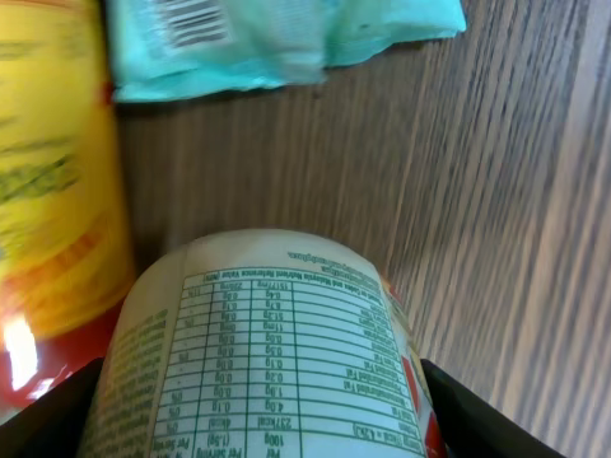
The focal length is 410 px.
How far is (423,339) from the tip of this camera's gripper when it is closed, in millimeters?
57

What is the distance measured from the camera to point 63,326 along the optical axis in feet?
0.305

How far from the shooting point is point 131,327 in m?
0.073

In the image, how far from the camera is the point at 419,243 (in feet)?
0.399

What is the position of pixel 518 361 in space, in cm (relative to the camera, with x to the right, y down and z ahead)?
(6.3, 4.0, 13.0)

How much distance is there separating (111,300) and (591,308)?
0.436 ft

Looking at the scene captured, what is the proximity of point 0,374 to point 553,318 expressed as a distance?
14.8cm

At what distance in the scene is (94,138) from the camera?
94 mm

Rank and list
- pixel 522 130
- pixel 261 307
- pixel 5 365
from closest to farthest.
pixel 261 307, pixel 5 365, pixel 522 130

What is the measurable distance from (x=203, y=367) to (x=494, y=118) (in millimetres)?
98

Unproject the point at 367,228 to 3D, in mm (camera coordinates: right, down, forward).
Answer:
(17, 0, 121)

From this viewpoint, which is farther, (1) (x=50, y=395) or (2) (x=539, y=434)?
(2) (x=539, y=434)

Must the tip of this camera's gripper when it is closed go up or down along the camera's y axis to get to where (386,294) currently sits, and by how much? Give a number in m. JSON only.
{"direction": "up", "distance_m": 0.021}

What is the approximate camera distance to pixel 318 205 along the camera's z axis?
12.0 cm

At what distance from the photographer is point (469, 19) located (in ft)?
0.355

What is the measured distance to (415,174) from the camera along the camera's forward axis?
0.384ft

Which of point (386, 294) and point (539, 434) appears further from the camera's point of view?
point (539, 434)

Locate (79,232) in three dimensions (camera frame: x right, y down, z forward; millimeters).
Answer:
(-53, 1, 92)

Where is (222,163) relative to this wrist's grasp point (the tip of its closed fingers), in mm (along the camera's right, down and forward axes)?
(-15, -54, 23)

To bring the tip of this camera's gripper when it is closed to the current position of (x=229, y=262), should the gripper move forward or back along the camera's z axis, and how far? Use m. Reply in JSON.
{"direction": "back", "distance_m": 0.020}

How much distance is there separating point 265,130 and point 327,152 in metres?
0.018

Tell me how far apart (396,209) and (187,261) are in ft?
0.212

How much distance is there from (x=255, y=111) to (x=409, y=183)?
4.7cm

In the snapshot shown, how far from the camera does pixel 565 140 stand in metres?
0.115

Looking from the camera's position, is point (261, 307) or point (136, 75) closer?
point (261, 307)

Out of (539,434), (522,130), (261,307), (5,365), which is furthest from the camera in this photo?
(539,434)

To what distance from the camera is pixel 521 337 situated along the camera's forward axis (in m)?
0.128
